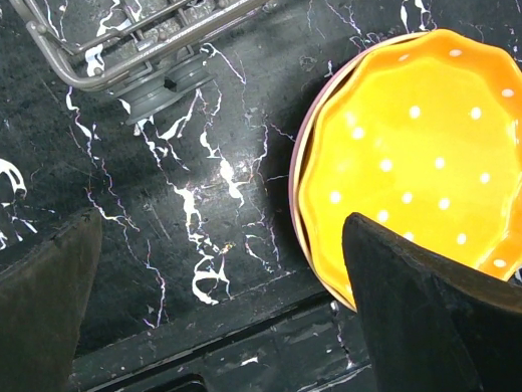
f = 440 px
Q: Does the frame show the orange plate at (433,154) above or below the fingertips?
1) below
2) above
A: 2
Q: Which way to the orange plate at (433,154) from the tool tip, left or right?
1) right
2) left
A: 1
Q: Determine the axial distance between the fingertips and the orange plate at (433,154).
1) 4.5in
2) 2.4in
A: 1
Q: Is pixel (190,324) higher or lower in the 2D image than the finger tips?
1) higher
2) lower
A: 2
